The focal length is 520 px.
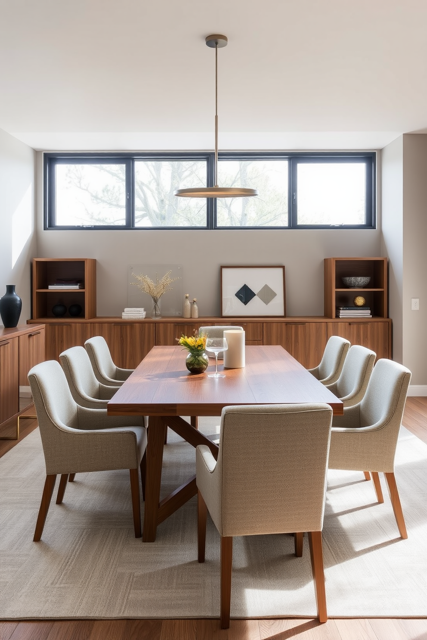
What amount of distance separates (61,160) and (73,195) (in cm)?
43

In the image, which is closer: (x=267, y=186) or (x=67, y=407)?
(x=67, y=407)

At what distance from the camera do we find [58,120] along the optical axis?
4.84 metres

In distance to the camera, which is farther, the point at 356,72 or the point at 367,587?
the point at 356,72

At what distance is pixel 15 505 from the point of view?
2982 mm

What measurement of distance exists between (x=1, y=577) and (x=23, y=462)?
1524mm

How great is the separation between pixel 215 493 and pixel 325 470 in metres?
0.42

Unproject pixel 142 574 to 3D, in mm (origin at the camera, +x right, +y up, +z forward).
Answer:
(-311, -1112, 2264)

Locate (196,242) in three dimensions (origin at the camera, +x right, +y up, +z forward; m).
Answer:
(-0.19, 0.91, 6.09)

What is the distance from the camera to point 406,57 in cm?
347

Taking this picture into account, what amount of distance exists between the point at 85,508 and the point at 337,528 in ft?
4.57

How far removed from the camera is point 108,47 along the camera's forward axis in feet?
10.8

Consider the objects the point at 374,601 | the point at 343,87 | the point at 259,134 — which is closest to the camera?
the point at 374,601

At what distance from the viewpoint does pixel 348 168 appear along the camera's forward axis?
20.3 ft

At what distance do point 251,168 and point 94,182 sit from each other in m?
1.87

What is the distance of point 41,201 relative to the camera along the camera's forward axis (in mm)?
6094

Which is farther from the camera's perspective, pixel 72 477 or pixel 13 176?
pixel 13 176

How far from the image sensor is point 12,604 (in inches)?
80.8

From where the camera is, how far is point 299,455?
6.08 feet

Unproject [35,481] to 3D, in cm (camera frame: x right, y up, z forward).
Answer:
(-115, -104, 335)

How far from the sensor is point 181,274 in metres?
6.13

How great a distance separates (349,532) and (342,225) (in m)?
4.23

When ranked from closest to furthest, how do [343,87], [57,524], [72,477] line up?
[57,524], [72,477], [343,87]
